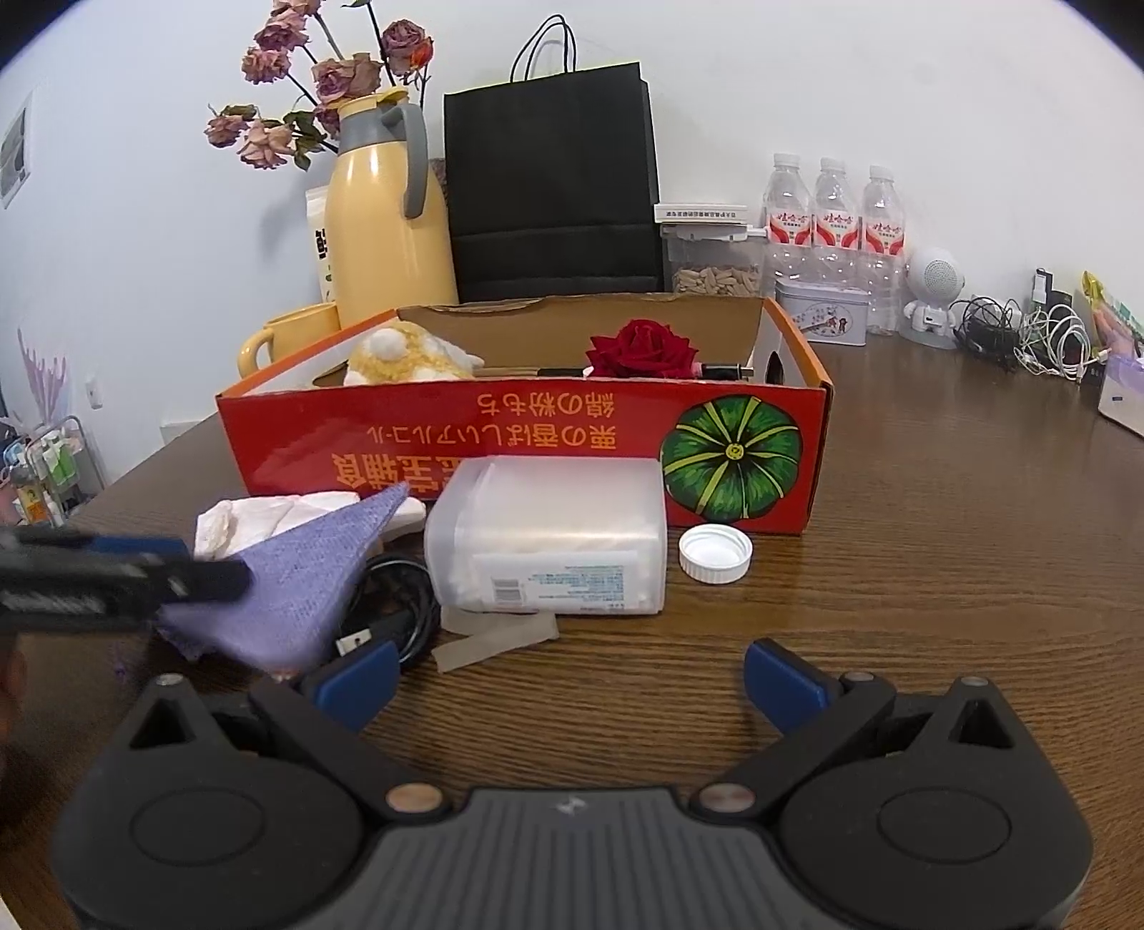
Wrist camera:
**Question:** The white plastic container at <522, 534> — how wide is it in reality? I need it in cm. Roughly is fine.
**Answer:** Somewhere near 8 centimetres.

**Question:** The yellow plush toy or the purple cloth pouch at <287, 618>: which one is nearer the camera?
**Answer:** Pretty sure it's the purple cloth pouch.

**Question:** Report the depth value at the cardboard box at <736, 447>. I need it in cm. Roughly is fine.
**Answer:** Maybe 21 centimetres.

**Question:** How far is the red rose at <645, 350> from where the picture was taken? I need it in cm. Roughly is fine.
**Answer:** 25 centimetres or so.

